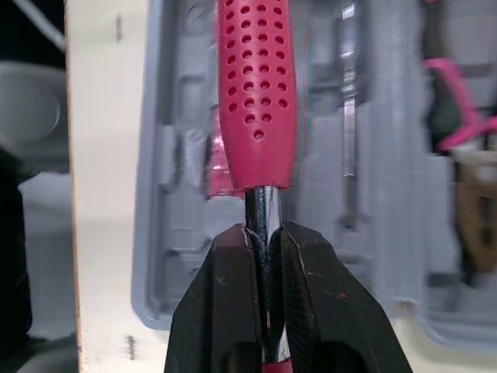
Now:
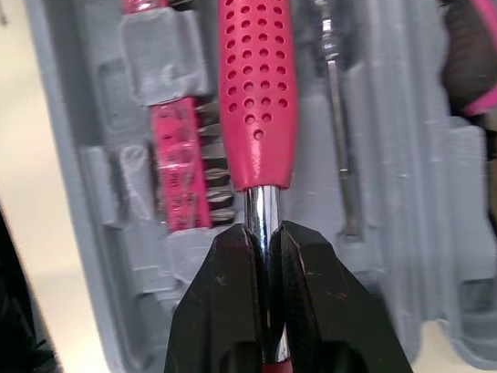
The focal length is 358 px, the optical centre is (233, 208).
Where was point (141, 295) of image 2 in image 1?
[171, 252]
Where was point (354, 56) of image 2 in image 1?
[366, 98]
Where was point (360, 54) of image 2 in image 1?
[371, 96]
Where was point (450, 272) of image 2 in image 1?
[420, 260]
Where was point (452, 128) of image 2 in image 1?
[429, 155]
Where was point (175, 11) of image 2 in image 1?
hidden
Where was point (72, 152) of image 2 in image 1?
[152, 125]
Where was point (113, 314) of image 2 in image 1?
[146, 258]
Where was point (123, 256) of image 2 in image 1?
[165, 215]
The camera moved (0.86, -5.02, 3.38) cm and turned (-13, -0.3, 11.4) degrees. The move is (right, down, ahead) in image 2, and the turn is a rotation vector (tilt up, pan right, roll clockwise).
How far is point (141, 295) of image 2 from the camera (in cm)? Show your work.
Same point in image 1: (171, 252)
Lens distortion: small
Corrected for the turn = (171, 252) rotated by (13, 0.3, -11.4) degrees = (175, 182)
Shift in y = 182 - 295 = -113 px
Pixels from centre = 182 - 208 = -26 px
Depth = (focal length × move down - pixels from centre × move ahead) / shift = (358 × (-5.02) - (-26) × 3.38) / (-113) = (-1797.16 - (-87.88)) / (-113) = -1709.28 / (-113) = 15.1 cm
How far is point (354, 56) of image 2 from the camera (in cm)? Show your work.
Same point in image 1: (366, 98)
Lens distortion: small
Corrected for the turn = (366, 98) rotated by (13, 0.3, -11.4) degrees = (348, -28)
Shift in y = -28 - 56 = -84 px
Pixels from centre = -28 - 208 = -236 px
Depth = (focal length × move down - pixels from centre × move ahead) / shift = (358 × (-5.02) - (-236) × 3.38) / (-84) = (-1797.16 - (-797.68)) / (-84) = -999.48 / (-84) = 11.9 cm
